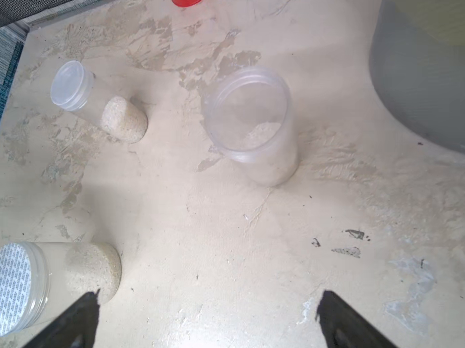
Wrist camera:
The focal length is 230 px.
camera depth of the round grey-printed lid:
229 mm
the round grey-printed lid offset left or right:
Left: 208 mm
